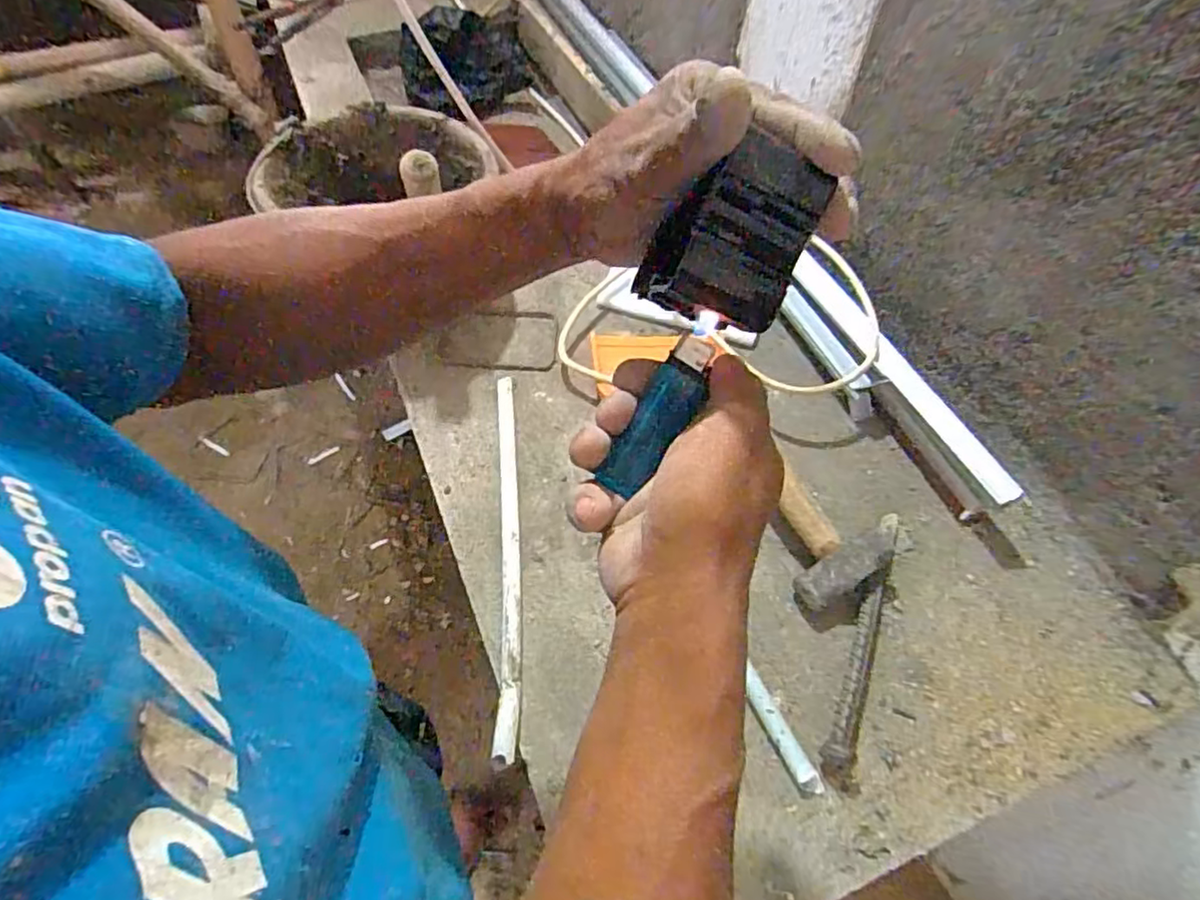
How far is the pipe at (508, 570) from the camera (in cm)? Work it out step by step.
Edges: (513, 384), (506, 766)
Actual span across the view ≈ 37.3 cm
Span in pixels = √((513 − 506)² + (766 − 384)²) = 382 px
Focal length ≈ 640 px
Depth = focal length × actual span / span in pixels = 640 × 37.3 / 382 = 62.5 cm
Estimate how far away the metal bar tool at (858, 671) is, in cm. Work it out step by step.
Edges: (877, 573), (840, 791)
Actual span across the view ≈ 19.3 cm
Span in pixels = √((877 − 840)² + (791 − 573)²) = 221 px
Depth = focal length × actual span / span in pixels = 640 × 19.3 / 221 = 55.9 cm
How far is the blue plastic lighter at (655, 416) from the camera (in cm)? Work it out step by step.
Edges: (710, 342), (604, 490)
Actual span across the view ≈ 8.5 cm
Span in pixels = √((710 − 604)² + (490 − 342)²) = 182 px
Depth = focal length × actual span / span in pixels = 640 × 8.5 / 182 = 29.9 cm
